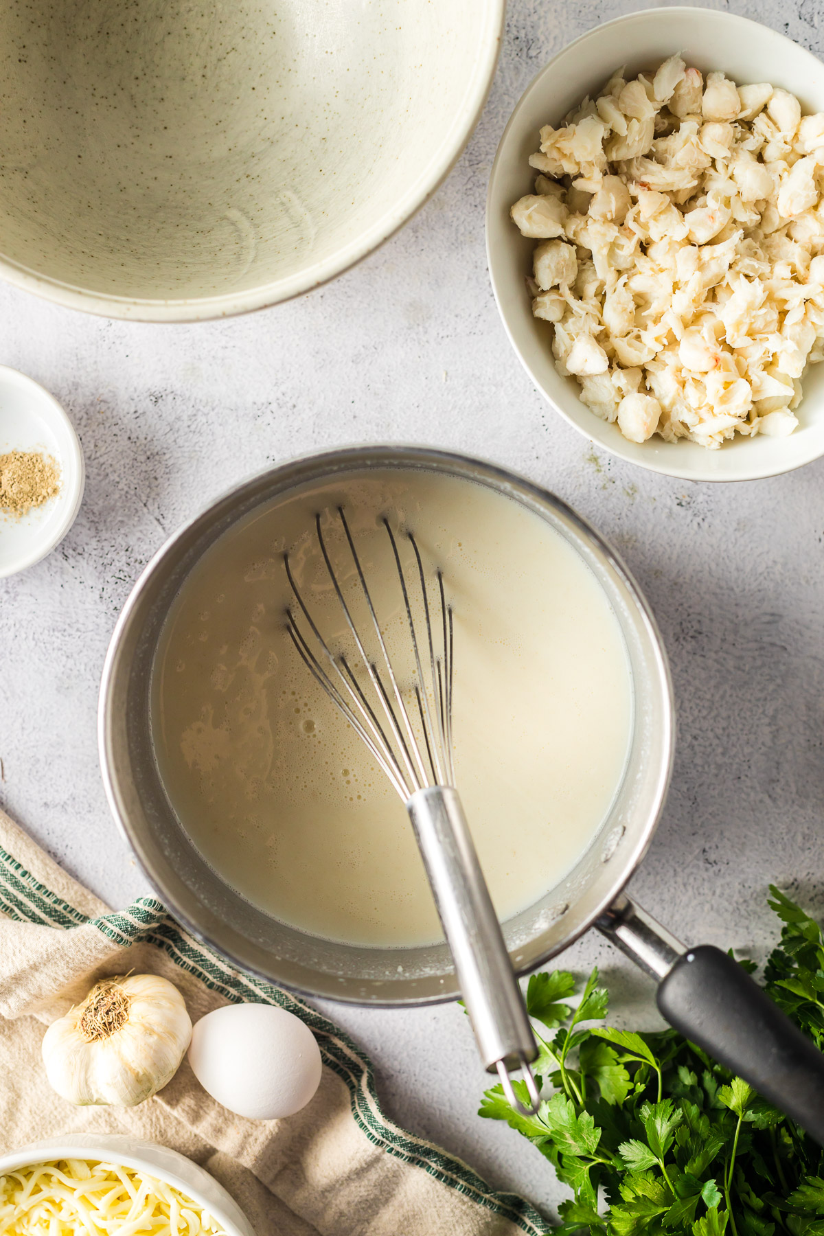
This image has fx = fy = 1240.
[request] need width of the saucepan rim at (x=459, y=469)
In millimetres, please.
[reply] 201 millimetres.
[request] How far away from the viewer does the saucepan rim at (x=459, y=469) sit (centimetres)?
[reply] 45.9 centimetres.
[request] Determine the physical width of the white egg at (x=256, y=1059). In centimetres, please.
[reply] 4.6 centimetres.
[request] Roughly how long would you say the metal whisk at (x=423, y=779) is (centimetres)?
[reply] 24.9 centimetres.
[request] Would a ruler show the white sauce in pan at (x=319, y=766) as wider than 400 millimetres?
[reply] No.
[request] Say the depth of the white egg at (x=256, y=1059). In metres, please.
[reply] 0.510 metres.
